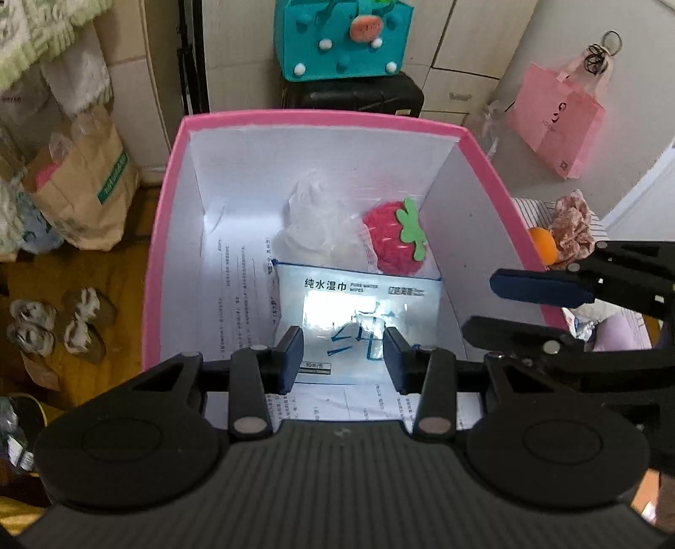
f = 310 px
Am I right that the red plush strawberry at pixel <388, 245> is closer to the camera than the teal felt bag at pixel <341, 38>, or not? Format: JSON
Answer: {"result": true}
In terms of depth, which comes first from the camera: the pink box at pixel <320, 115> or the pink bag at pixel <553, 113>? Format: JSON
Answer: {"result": "pink box"}
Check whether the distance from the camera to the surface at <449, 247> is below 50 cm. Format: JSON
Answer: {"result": true}
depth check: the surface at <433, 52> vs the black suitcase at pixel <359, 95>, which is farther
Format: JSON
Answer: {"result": "surface at <433, 52>"}
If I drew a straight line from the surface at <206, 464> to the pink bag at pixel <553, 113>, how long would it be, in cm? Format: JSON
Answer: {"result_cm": 106.9}
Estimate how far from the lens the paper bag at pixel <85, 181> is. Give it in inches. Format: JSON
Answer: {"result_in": 22.8}
